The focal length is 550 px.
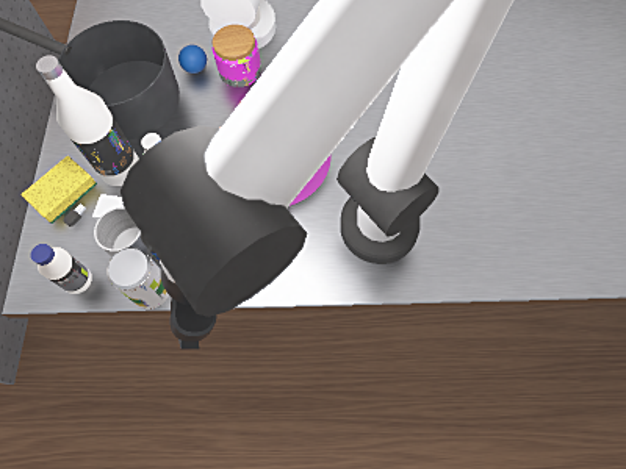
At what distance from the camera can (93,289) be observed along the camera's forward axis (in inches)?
36.91

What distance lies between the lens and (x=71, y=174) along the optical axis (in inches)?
38.75

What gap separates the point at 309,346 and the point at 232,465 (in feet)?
1.201

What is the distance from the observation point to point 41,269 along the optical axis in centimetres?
84.0

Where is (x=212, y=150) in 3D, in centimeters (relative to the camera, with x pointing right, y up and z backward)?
(-7.6, 6.3, -40.8)

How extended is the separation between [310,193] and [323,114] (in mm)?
591

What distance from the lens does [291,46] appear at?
38.9 cm

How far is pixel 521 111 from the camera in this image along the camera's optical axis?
41.18 inches

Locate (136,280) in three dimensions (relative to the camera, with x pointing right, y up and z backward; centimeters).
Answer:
(-25.8, -6.6, -81.3)

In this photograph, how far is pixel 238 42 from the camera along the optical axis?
1010 mm

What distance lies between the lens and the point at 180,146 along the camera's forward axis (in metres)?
0.411

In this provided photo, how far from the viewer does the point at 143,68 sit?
110.8 centimetres

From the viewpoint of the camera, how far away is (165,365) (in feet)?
5.300

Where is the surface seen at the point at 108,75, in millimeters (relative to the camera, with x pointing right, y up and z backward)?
(-420, 326, -1103)
